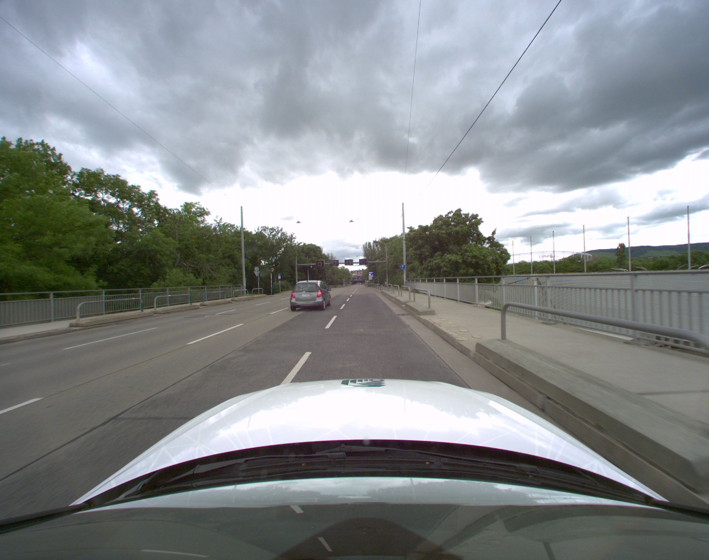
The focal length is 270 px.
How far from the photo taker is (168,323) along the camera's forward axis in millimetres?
11013

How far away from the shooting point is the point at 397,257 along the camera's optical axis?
48150mm

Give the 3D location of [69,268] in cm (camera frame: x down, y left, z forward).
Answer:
(-48, 1502, 1377)

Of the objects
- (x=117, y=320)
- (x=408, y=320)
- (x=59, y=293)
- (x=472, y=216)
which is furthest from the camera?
(x=472, y=216)

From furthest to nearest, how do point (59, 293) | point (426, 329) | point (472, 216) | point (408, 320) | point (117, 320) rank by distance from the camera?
point (472, 216) → point (59, 293) → point (117, 320) → point (408, 320) → point (426, 329)

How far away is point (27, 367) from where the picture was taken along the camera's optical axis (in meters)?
5.19

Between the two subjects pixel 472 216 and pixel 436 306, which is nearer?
pixel 436 306

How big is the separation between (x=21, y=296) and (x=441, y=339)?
1785 cm

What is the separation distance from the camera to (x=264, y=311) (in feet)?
46.8

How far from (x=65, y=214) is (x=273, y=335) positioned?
47.4 feet

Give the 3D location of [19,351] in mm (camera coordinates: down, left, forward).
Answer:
(1823, 8596, 6708)

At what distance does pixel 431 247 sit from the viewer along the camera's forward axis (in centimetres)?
2975

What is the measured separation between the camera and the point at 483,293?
1109 cm

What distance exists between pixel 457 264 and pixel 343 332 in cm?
1794

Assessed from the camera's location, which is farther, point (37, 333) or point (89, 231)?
point (89, 231)

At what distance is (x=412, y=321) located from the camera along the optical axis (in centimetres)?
932

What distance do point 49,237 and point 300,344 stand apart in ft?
57.2

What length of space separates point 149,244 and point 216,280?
8.58 meters

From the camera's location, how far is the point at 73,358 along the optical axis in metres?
5.77

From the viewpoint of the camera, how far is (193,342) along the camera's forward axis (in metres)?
6.73

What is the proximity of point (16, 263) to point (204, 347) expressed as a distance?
41.1 ft

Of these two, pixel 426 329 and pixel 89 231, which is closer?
pixel 426 329

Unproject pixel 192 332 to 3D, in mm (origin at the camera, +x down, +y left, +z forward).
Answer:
(1671, 5204, 8277)
